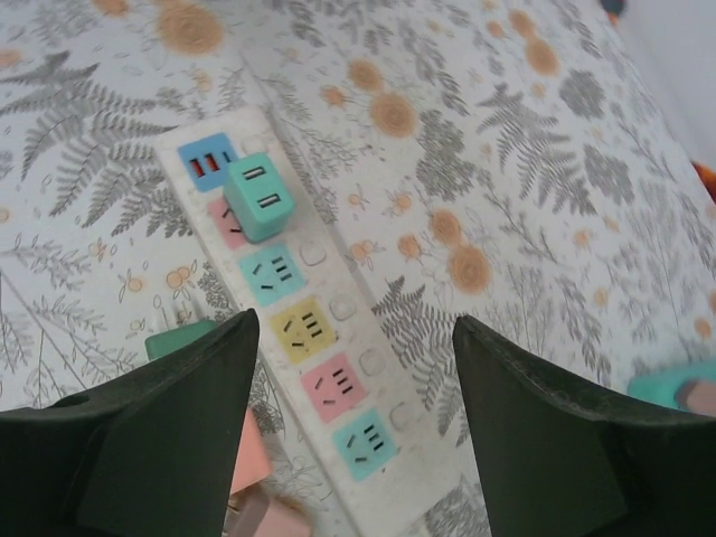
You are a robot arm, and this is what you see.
**Is the spot at <131, 88> nearer to the point the photo was taken from than the spot at <517, 52>? (Y/N)**
Y

**How much distance separates the camera from the spot at <496, 282>?**
The spot at <496, 282> lies at roughly 377 millimetres from the camera.

**Depth of the spot at <68, 340> from the viewer?**
The distance between the lens and the spot at <68, 340> is 269 millimetres.

**Depth estimate for the spot at <144, 172>, please.**
The spot at <144, 172> appears at a camera distance of 304 millimetres.

**From the camera, how far is the spot at <375, 180>?**
The depth of the spot at <375, 180> is 361 millimetres.

